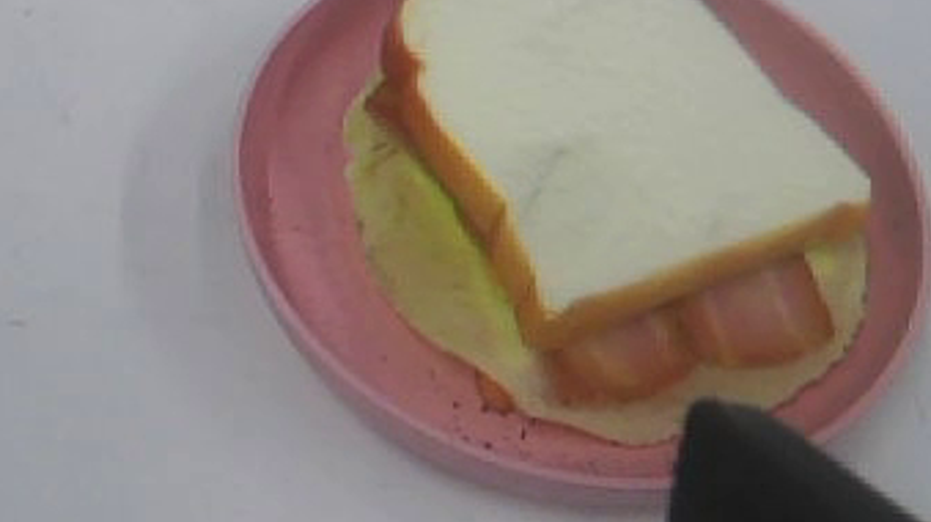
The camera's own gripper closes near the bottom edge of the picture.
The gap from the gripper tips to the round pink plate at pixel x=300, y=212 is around 316 millimeters.
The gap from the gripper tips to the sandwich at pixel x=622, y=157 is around 289 millimeters.
